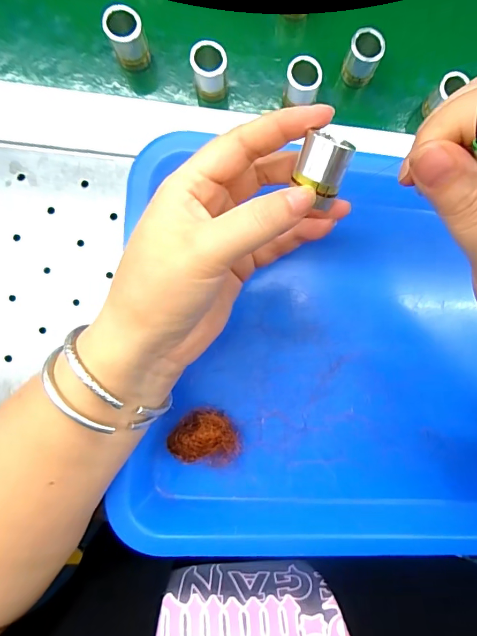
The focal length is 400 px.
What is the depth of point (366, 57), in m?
0.270
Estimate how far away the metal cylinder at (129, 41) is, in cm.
26.1
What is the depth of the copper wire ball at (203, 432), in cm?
26.2
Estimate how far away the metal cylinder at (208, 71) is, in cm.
26.6
